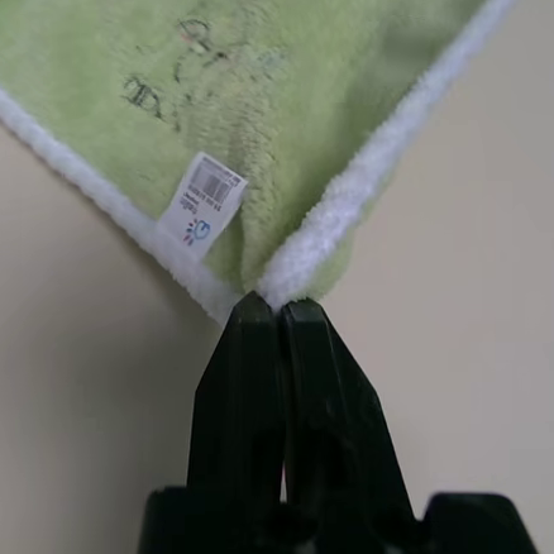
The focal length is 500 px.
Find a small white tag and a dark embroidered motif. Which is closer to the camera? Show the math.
Small white tag: pixel (206, 203), depth: about 16.0 cm
Dark embroidered motif: pixel (189, 67), depth: about 18.0 cm
Depths: 16.0 < 18.0
Answer: small white tag
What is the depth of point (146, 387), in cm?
18.9
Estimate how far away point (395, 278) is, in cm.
20.0
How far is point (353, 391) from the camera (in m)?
0.082
